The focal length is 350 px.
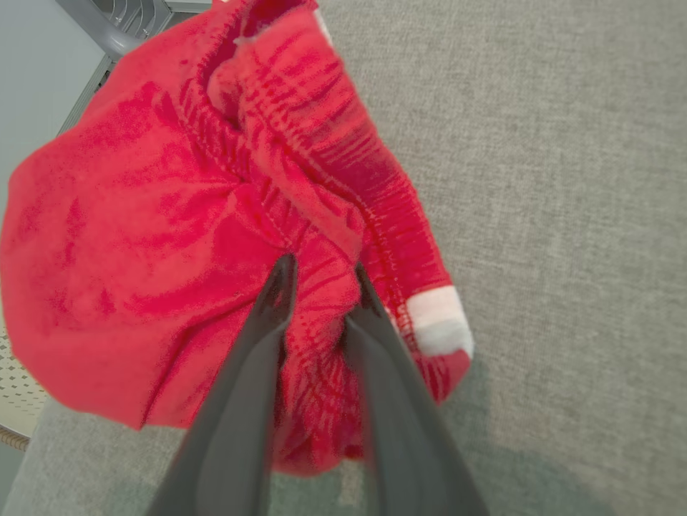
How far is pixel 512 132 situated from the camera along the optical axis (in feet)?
0.395

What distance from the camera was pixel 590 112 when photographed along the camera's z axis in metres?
0.118

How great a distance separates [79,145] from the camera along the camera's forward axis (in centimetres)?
12.4

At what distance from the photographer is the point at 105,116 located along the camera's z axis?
0.124 metres

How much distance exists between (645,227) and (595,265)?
0.018 m

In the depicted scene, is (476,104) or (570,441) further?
(476,104)

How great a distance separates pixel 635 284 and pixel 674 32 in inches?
3.90

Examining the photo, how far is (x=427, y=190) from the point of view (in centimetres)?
11.9

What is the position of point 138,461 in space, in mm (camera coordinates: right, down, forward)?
(-68, 69, 111)

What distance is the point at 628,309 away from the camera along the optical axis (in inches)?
3.87

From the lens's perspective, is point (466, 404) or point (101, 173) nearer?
point (466, 404)

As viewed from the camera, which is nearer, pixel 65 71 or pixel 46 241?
pixel 46 241

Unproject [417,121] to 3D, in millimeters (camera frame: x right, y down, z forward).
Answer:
(27, -50, 129)

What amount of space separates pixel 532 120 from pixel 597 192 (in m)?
0.031

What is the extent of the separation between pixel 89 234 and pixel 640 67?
20.0 centimetres

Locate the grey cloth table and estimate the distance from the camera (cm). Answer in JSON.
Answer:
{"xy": [600, 215], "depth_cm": 10.7}

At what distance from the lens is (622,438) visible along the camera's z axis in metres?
0.090

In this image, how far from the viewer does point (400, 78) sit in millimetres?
136

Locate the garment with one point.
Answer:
[150,236]
